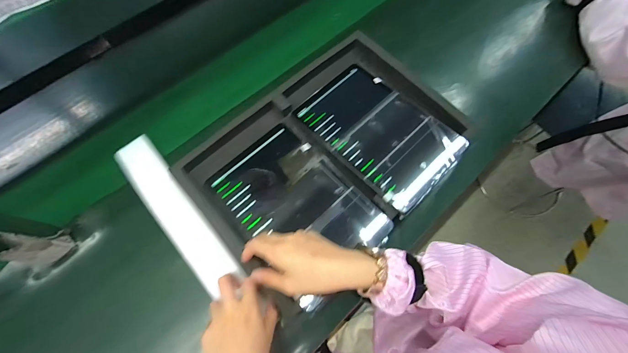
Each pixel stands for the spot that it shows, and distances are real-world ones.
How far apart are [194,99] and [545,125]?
981 millimetres

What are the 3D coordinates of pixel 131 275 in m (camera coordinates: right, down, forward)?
(-0.554, 0.302, 0.849)

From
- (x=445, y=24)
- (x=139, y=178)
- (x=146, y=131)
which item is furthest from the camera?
(x=445, y=24)

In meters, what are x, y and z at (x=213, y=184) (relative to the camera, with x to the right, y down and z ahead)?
(-0.159, 0.012, 0.440)

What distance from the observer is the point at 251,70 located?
0.546 m

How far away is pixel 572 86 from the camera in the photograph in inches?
26.61

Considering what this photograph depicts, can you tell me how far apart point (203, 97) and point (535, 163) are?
96.3 centimetres

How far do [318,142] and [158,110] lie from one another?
31.0cm

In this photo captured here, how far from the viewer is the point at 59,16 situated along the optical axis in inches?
31.25

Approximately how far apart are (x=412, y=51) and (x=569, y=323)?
0.801 metres

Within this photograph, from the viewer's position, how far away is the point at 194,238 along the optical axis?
41.9 centimetres

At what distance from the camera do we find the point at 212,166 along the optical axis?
0.453 meters

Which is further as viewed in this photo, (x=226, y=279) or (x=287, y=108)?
(x=287, y=108)

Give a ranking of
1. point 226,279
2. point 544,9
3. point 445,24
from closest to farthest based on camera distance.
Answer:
1. point 226,279
2. point 544,9
3. point 445,24

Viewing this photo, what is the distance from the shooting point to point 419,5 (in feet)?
2.532

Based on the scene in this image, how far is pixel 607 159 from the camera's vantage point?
0.710 m

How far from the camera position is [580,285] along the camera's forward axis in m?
0.281

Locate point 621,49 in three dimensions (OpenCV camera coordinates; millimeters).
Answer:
(565, -233, 514)

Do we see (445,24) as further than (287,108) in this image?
Yes

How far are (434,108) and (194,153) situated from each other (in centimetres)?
41.4

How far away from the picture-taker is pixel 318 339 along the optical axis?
398mm

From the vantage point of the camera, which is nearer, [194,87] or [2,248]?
[2,248]

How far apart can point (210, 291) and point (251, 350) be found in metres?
0.123
